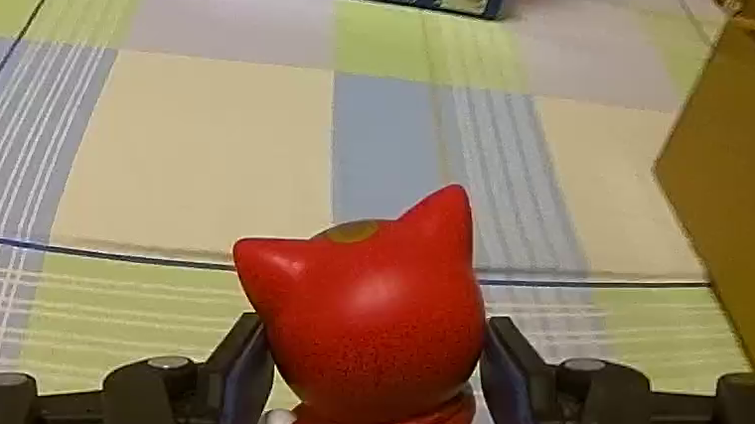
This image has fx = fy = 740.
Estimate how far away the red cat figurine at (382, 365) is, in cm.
13.5
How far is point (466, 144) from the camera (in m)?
0.460
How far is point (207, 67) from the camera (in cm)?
46.2
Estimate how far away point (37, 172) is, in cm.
36.3
